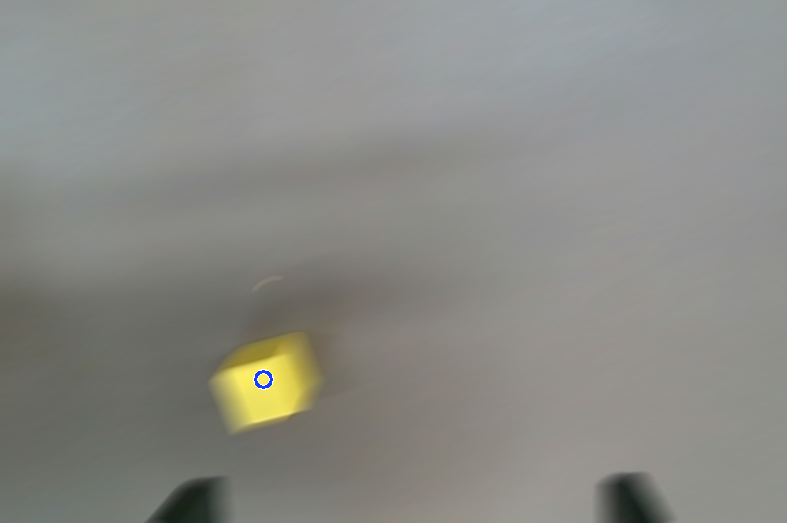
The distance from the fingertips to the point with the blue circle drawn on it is 35.4 centimeters.
